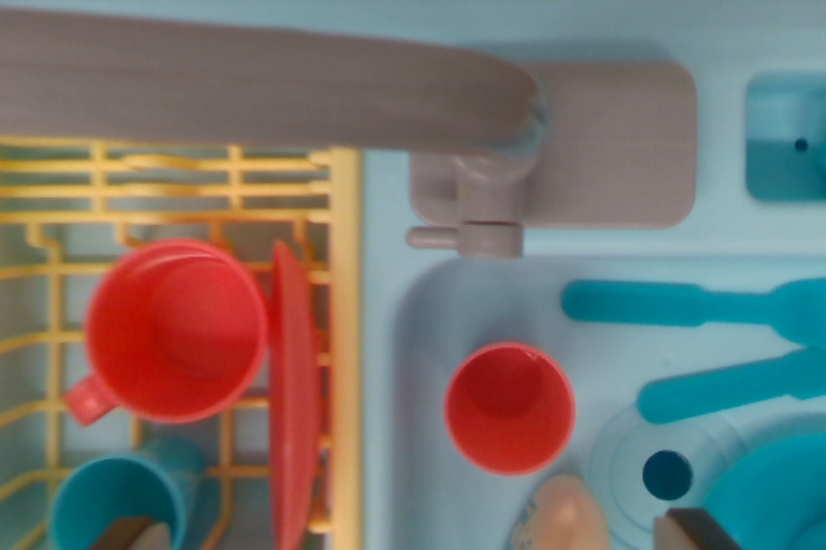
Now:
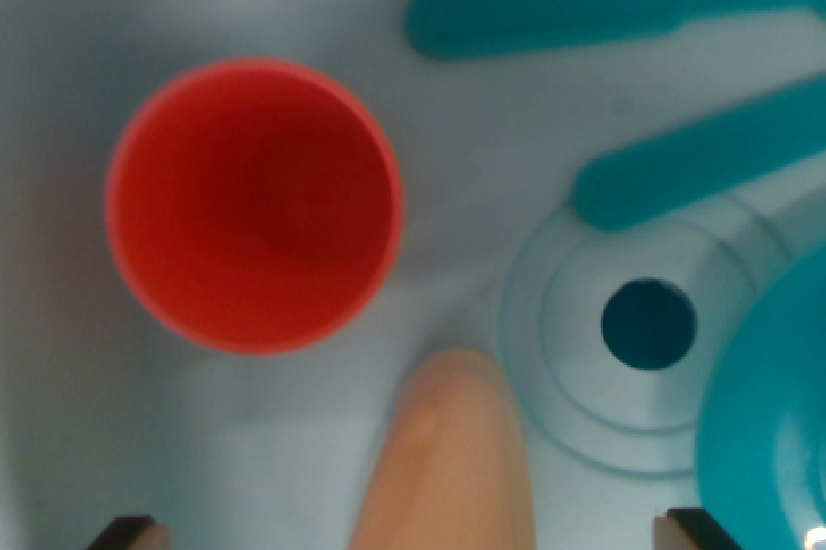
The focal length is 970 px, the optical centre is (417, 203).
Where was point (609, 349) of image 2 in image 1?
[645, 486]
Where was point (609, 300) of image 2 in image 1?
[648, 459]
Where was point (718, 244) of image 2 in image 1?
[709, 439]
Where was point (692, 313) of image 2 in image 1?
[691, 473]
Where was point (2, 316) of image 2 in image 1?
[393, 442]
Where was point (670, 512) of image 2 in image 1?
on the gripper
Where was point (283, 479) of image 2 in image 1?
[464, 530]
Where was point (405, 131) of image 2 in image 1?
[553, 355]
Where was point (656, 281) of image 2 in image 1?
[674, 452]
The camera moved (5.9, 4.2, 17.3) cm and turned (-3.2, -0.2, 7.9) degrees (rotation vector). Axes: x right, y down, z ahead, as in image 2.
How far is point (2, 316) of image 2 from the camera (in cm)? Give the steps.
Same point in image 1: (393, 442)
Lens distortion: small
Without the rotation = (393, 442) rotated by (3.2, 0.2, -7.9) degrees = (426, 386)
Shift in x = 426 − 2 = 424 px
Pixels from centre = 426 − 417 = 9 px
Depth = (focal length × move right − pixels from centre × move ahead) ÷ shift = (970 × 5.9 − 9 × 17.3) ÷ 424 = (5723 − 155.7) ÷ 424 = 5567.3 ÷ 424 = 13.1 cm
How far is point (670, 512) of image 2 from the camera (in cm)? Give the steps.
Same point in image 1: it moves with the camera, so can't triangulate
Estimated depth ≈ 14.3 cm
